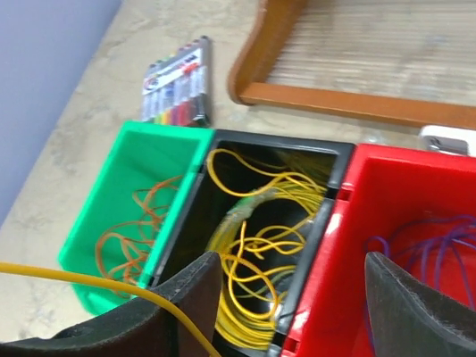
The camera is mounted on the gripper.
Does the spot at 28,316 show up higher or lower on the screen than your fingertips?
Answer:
lower
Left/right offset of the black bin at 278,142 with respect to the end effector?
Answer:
left by 1 cm
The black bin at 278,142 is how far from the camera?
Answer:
about 27 cm
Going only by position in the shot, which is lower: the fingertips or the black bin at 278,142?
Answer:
the fingertips
